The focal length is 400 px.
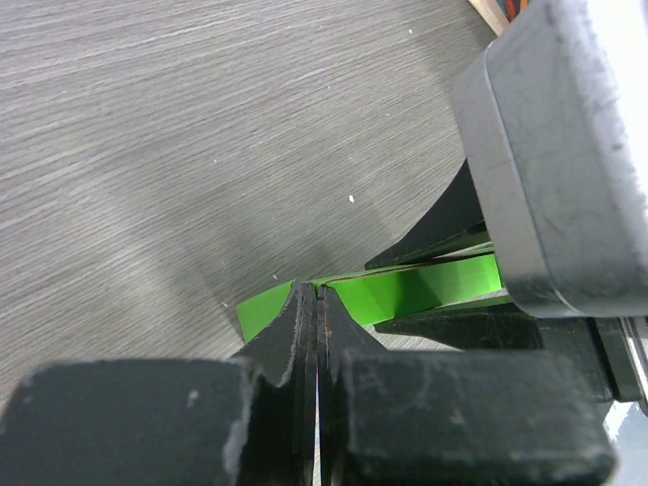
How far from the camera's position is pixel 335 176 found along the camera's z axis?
278mm

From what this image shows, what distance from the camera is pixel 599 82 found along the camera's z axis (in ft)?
0.134

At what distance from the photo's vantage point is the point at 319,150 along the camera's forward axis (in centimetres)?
27.5

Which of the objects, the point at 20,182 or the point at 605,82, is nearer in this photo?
the point at 605,82

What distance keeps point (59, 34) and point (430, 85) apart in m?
0.269

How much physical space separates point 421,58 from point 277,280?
0.238 meters

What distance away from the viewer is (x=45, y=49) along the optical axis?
20.5cm

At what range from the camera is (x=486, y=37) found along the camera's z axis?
393 mm

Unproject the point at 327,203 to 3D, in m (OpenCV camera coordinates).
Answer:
(0.002, -0.029, 0.271)

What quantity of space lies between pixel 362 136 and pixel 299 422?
264 millimetres

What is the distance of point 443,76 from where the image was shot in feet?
1.156

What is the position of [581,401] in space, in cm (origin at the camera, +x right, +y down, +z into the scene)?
(2.1, 1.3, 3.2)

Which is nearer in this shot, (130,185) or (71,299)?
(71,299)

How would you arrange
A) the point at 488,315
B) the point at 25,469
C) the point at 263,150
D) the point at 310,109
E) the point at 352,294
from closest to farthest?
the point at 25,469 < the point at 488,315 < the point at 352,294 < the point at 263,150 < the point at 310,109

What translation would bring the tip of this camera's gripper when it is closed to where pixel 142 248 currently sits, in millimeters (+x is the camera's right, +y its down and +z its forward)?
(-94, -16, 61)

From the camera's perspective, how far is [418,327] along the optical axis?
17.0 cm

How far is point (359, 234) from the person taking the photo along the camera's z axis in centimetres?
27.9

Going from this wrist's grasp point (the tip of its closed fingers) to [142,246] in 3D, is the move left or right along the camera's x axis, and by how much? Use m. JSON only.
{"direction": "left", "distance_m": 0.094}

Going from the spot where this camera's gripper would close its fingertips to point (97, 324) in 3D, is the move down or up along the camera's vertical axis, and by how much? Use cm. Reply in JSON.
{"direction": "down", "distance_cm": 2.1}

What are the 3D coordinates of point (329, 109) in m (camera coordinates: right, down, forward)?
(0.003, -0.097, 0.285)

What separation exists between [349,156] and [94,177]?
163 mm

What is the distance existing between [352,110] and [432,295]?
16.4cm

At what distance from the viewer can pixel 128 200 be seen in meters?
0.211

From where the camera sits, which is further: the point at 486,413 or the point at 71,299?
the point at 71,299

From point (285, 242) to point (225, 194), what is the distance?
4.7cm

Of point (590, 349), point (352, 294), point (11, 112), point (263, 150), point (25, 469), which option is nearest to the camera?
point (25, 469)

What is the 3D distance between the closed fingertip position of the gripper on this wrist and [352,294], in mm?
27
